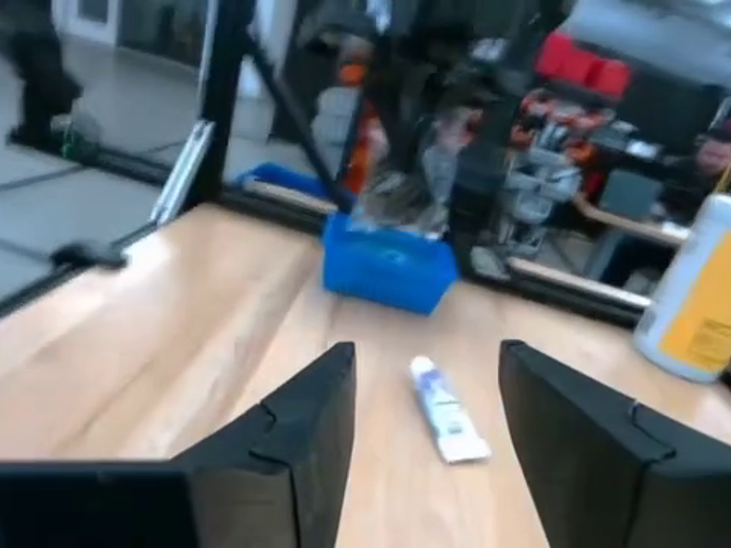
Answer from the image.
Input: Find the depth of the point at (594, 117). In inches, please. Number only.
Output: 77.2
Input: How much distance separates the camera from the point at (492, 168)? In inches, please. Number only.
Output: 25.5
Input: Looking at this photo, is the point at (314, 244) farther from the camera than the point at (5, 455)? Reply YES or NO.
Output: YES
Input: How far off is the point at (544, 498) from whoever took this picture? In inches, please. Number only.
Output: 3.3
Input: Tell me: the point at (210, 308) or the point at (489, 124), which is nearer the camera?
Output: point at (210, 308)
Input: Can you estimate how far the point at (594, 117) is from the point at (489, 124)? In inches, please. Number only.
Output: 62.7
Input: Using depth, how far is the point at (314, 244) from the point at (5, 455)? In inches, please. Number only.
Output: 17.5
